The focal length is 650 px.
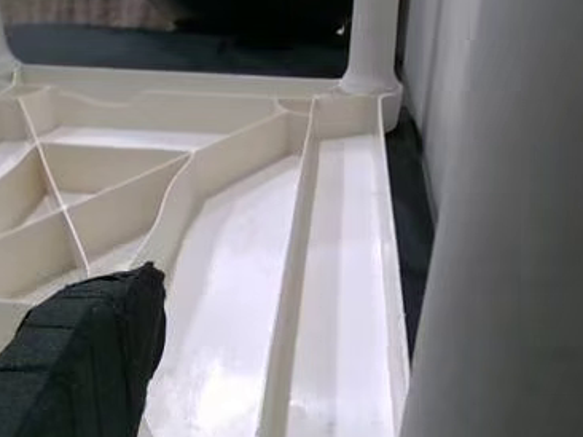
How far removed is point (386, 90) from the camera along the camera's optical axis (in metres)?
0.41

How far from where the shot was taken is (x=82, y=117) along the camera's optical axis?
1.429 ft

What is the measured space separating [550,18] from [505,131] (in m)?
0.01

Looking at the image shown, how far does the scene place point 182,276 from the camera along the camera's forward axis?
27.3 cm

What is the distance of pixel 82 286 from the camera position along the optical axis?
0.09 m

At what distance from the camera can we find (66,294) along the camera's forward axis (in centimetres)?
9.1

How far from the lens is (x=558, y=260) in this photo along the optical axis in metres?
0.07

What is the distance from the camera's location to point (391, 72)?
40.4 centimetres

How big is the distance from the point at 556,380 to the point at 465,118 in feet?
0.11

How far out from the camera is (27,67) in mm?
460

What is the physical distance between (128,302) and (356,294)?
0.18 metres

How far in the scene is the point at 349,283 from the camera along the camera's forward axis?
267 mm

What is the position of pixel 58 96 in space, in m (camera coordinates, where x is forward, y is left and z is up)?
(0.442, 0.158, 0.083)

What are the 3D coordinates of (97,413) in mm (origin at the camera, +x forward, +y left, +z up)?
(80, 24, -24)

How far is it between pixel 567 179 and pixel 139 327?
6.3 centimetres

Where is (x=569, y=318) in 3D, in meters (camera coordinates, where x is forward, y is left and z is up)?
(0.070, -0.031, -0.011)
